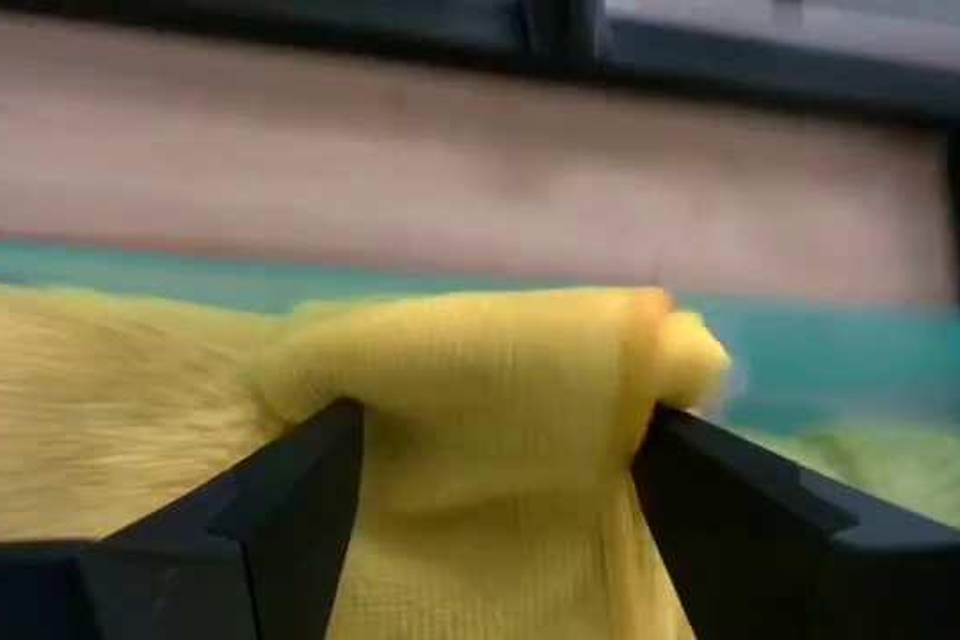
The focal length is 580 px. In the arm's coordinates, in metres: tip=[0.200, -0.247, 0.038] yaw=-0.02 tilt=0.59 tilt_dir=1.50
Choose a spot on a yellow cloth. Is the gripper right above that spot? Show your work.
Yellow cloth: pixel (536, 575)
Where the gripper would land: (498, 421)
Error right in the image ≈ 0.008 m
Error up in the image ≈ -0.028 m
Image right, in the arm's axes = (cos(yaw), sin(yaw)) = (cos(-0.02), sin(-0.02)) = (1.000, -0.020)
Image up, in the arm's axes = (-sin(yaw), cos(yaw)) = (0.020, 1.000)
Move = error right × image right + error up × image up = 0.008 × (1.000, -0.020) + (-0.028) × (0.020, 1.000) = (0.007, -0.028) m
Goal = tip + move = (0.200, -0.247) + (0.007, -0.028) = (0.207, -0.275) m
Distance to move = √(0.007² + (-0.028)²) = 0.029 m
Lined up (within 0.02 m)? 0.029 ≥ 0.02, so no
